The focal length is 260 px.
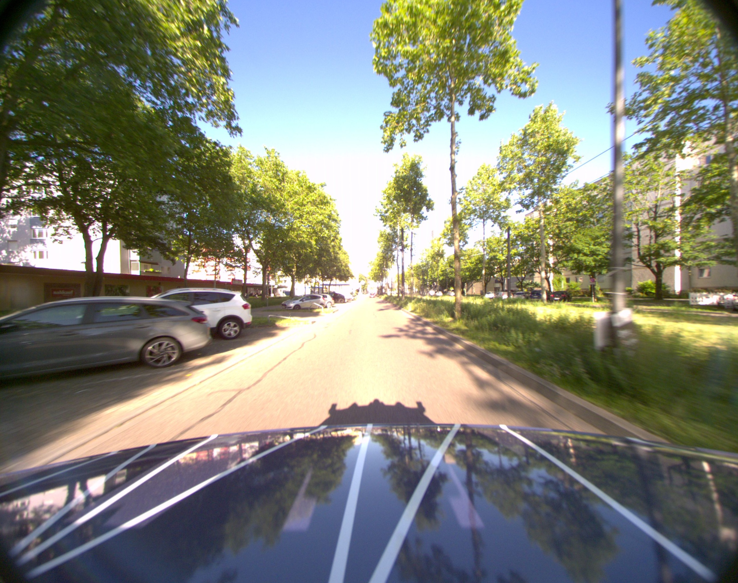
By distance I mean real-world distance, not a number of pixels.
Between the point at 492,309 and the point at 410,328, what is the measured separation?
335 cm

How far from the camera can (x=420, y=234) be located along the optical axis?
35.6 metres

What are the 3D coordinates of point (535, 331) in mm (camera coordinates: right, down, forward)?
(3792, 851, 5964)

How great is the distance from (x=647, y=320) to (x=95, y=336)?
59.0ft

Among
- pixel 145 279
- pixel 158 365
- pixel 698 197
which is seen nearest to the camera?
pixel 158 365

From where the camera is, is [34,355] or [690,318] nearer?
[34,355]

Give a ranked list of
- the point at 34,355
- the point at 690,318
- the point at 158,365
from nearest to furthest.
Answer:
the point at 34,355, the point at 158,365, the point at 690,318

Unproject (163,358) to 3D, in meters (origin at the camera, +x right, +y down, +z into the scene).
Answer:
(-4.31, 1.33, 5.39)

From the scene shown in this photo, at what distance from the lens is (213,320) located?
8.26 metres

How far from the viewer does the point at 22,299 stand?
2205 cm

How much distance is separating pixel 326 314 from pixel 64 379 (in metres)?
15.5

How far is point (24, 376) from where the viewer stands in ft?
13.8

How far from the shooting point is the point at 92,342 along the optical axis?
4697 mm

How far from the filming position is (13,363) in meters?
4.10

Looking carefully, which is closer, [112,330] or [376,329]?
[112,330]

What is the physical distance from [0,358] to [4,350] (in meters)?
0.12

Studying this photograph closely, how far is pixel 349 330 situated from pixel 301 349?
3.66 metres

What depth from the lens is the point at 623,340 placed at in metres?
3.30

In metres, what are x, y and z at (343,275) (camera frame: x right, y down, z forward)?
(-7.25, -4.99, 70.04)

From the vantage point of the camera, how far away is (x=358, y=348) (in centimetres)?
773

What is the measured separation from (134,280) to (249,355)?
3643 centimetres

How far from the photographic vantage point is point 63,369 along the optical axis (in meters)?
4.46

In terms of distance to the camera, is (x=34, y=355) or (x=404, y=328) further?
(x=404, y=328)
